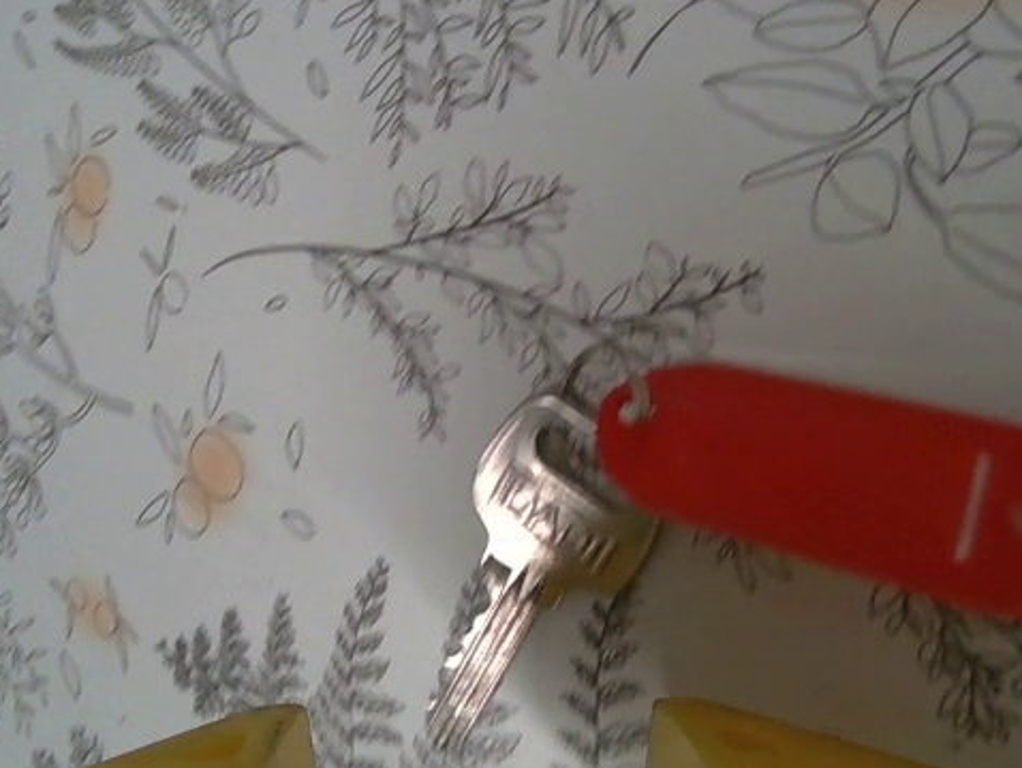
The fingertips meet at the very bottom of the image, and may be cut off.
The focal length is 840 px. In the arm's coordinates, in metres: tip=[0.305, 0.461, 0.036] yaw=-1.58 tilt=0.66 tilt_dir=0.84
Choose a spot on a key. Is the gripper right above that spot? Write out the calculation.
Key: at (518, 548)
Going straight down, the gripper lands at: (551, 688)
Offset right in the picture ≈ -0.004 m
Offset up in the picture ≈ 0.019 m
Picture right, in the arm's axes = (cos(yaw), sin(yaw)) = (cos(-1.58), sin(-1.58)) = (-0.009, -1.000)
Picture up, in the arm's axes = (-sin(yaw), cos(yaw)) = (1.000, -0.009)
Move = offset right * picture right + offset up * picture up = -0.004 * (-0.009, -1.000) + 0.019 * (1.000, -0.009) = (0.019, 0.004) m
New position = tip + move = (0.305, 0.461) + (0.019, 0.004) = (0.324, 0.465) m
Distance to move = sqrt(0.019^2 + 0.004^2) = 0.019 m
Lined up (within 0.02 m)? 0.019 < 0.02, so yes
